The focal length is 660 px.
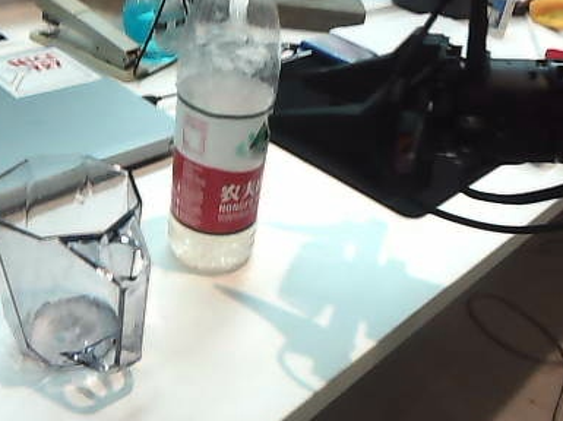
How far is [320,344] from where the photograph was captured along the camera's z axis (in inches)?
16.61

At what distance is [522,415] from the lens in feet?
4.635

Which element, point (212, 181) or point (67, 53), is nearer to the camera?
point (212, 181)

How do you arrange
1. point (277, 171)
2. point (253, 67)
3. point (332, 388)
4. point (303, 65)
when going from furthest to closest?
point (303, 65)
point (277, 171)
point (332, 388)
point (253, 67)

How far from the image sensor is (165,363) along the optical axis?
0.391 meters

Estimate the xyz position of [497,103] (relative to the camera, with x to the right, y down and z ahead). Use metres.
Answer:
(0.112, -0.056, 0.351)

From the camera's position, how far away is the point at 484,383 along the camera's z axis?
147.3cm

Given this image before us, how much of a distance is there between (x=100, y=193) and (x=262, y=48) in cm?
12.4

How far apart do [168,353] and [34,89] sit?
0.331 metres

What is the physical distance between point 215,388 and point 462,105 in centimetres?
20.8

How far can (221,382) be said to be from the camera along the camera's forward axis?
386mm

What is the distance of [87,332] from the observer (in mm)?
343

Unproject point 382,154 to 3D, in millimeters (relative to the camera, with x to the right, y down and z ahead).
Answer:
(55, -31, 364)

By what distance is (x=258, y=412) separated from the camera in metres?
0.372

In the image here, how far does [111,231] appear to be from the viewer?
1.056 ft

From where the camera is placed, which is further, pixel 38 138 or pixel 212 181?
pixel 38 138

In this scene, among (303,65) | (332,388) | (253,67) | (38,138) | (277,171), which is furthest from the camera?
(303,65)

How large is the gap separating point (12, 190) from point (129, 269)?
3.32 inches

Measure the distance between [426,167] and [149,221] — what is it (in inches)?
9.10

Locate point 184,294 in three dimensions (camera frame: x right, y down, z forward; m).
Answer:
(-0.065, 0.056, 0.441)

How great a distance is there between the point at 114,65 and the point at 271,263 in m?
0.346

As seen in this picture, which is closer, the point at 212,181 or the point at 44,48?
the point at 212,181

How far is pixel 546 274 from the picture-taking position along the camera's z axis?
183.5 cm
